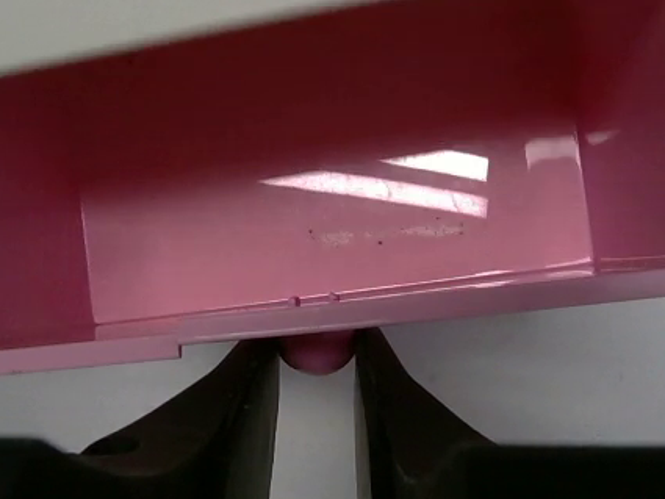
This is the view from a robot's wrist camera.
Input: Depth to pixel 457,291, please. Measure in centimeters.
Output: 9.4 cm
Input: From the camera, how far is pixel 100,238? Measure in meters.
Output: 0.177 m
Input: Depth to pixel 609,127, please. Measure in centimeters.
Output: 13.3 cm
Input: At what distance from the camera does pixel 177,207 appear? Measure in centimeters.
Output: 17.3 cm
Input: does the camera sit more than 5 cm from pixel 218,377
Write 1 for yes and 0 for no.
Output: 1
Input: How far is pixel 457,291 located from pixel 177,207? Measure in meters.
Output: 0.102 m
